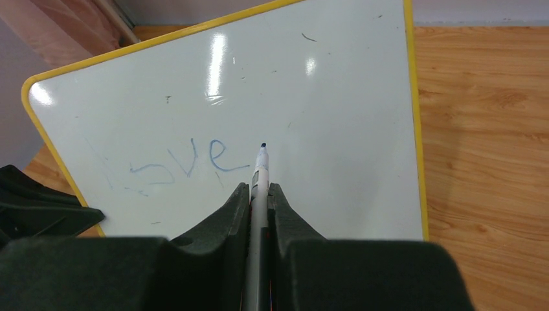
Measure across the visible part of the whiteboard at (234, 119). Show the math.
Physical size ≈ 34.3 cm
Edges: (35, 119), (413, 119)
Size in pixels = 413 − 35 = 378 px
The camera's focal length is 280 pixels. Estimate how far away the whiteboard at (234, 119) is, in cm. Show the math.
Distance from the camera = focal length × physical size ÷ size in pixels = 280 × 34.3 ÷ 378 = 25.4 cm
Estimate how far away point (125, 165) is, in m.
0.27
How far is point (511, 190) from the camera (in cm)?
32.2
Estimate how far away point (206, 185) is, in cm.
27.7
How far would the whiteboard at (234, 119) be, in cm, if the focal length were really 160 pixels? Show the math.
Distance from the camera = focal length × physical size ÷ size in pixels = 160 × 34.3 ÷ 378 = 14.5 cm
